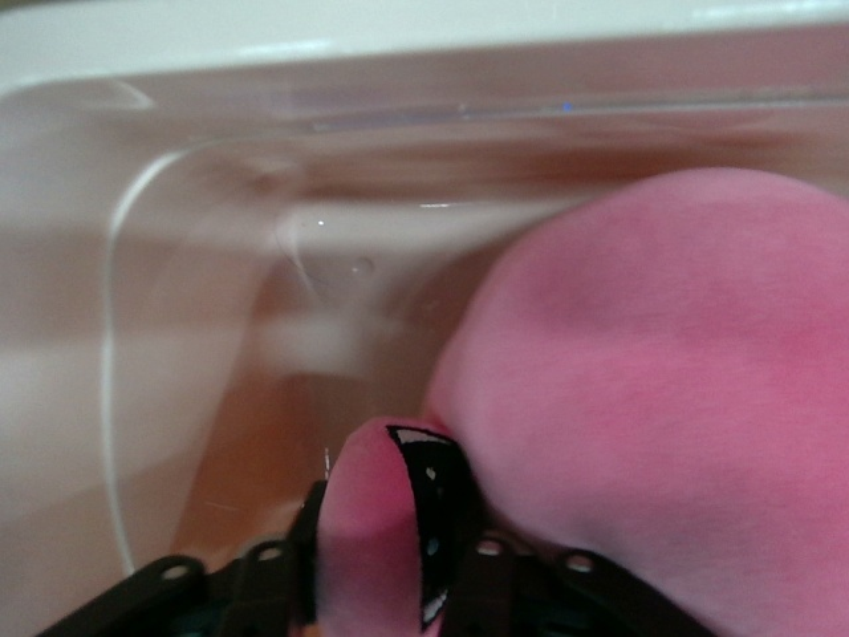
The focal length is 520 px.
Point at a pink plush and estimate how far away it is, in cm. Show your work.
Pixel: (398, 531)
Endpoints: (320, 518), (450, 544)
Apparent size = √((450 - 320)² + (544 - 518)²) = 133 px
True size ≈ 3.1 cm
Distance from the camera = focal length × true size / apparent size = 520 × 3.1 / 133 = 12.1 cm
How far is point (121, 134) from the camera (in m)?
0.109
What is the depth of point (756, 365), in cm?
12.0
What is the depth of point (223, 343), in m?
0.201
